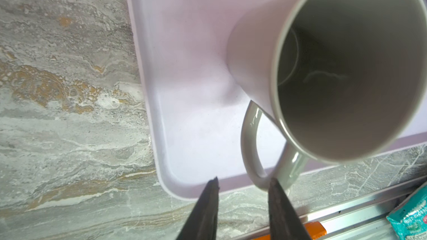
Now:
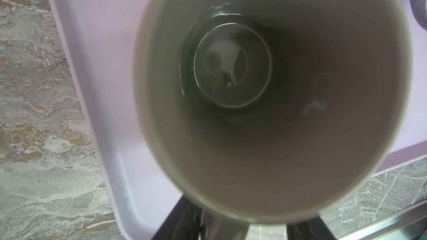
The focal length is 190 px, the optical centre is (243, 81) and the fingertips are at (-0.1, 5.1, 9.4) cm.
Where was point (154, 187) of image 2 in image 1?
[186, 149]
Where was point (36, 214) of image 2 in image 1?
[84, 159]
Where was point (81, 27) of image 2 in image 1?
out of view
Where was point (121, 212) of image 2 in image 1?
[160, 164]
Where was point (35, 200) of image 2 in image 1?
[84, 147]
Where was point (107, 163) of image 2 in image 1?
[154, 122]
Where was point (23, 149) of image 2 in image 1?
[78, 101]
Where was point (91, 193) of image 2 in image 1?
[132, 147]
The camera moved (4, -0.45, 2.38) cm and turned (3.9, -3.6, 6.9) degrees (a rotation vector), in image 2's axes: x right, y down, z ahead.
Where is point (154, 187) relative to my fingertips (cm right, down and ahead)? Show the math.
Same point in image 1: (186, 149)
Lens distortion: small
With the camera's turn undone = (186, 149) rotated by (-3.9, 3.6, -6.9) degrees = (207, 169)
Shift in x = 207 − 154 = 53 px
Pixels from centre = 207 − 243 = -36 px
Depth = (focal length × move right − pixels from centre × move ahead) / shift = (190 × 4 − (-36) × 2.38) / 53 = (760 − (-85.68)) / 53 = 845.68 / 53 = 16.0 cm
Right of the camera ≈ -7.6 cm
Down from the camera ≈ 8.4 cm
From the fingertips = (right, down, depth) − fingertips = (-7.6, 8.4, 16.0) − (-0.1, 5.1, 9.4) = (-7.5, 3.3, 6.6) cm
Would the fingertips close on that exact spot? no
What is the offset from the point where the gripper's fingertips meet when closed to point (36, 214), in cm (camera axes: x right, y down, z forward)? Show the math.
Same point in image 1: (84, 159)
Lens distortion: small
With the camera's turn undone = (84, 159) rotated by (-3.9, 3.6, -6.9) degrees = (109, 188)
Shift in x = 109 − 36 = 73 px
Pixels from centre = 109 − 243 = -134 px
Depth = (focal length × move right − pixels from centre × move ahead) / shift = (190 × 4 − (-134) × 2.38) / 73 = (760 − (-318.92)) / 73 = 1078.92 / 73 = 14.8 cm
Right of the camera ≈ -16.2 cm
Down from the camera ≈ 9.8 cm
From the fingertips = (right, down, depth) − fingertips = (-16.2, 9.8, 14.8) − (-0.1, 5.1, 9.4) = (-16.1, 4.7, 5.4) cm
Would the fingertips close on that exact spot? no
